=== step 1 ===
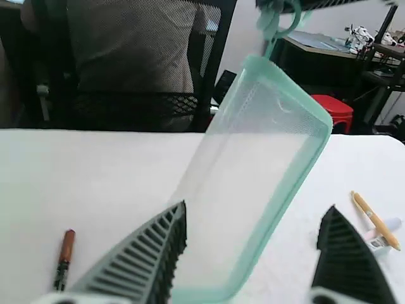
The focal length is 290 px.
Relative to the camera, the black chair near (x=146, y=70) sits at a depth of 75.7 cm.
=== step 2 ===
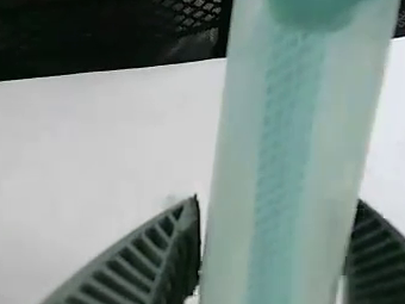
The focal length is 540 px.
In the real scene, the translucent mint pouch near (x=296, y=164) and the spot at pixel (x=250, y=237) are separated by 1.9 cm, point to point.
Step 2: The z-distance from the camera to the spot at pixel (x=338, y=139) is 10.0 cm.
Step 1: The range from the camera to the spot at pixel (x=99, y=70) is 75.0 cm.
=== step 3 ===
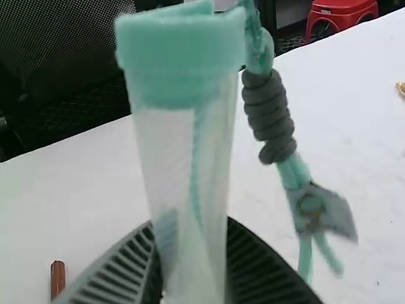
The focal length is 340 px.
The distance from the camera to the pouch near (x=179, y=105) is 10.8 cm.
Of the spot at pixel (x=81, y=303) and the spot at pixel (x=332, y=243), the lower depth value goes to the spot at pixel (x=81, y=303).
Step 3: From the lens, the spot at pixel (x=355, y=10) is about 157.6 cm away.
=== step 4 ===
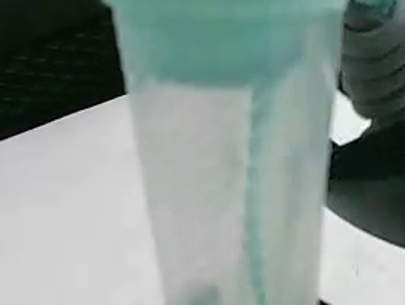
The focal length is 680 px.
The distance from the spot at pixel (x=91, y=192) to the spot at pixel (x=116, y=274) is 6.2 cm.
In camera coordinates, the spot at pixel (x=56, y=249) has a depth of 33.3 cm.
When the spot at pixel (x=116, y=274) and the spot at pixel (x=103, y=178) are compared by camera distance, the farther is the spot at pixel (x=103, y=178).
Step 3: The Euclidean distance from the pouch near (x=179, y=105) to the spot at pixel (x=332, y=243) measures 19.1 cm.
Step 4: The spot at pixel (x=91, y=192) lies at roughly 36.0 cm from the camera.
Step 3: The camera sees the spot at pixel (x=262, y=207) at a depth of 28.1 cm.
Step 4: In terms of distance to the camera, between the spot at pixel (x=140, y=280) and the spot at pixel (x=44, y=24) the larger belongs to the spot at pixel (x=44, y=24).
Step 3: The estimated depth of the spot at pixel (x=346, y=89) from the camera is 39.0 cm.
